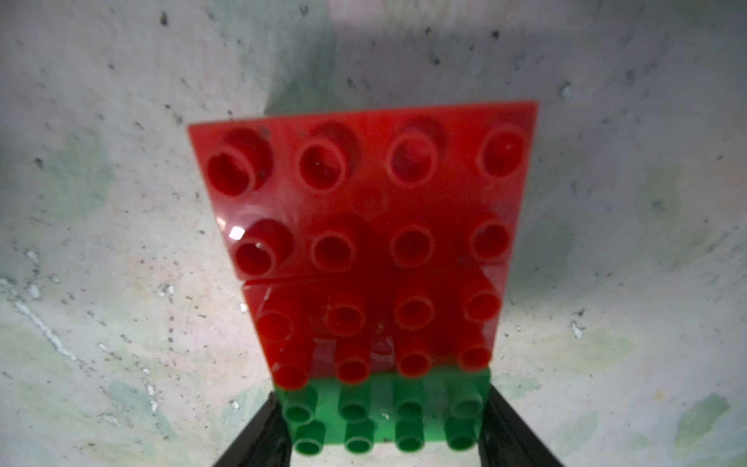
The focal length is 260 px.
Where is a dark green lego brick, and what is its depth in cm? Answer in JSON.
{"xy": [398, 409], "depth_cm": 7.4}
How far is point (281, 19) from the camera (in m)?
0.064
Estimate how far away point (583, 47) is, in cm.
6.9
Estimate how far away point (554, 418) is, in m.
0.145
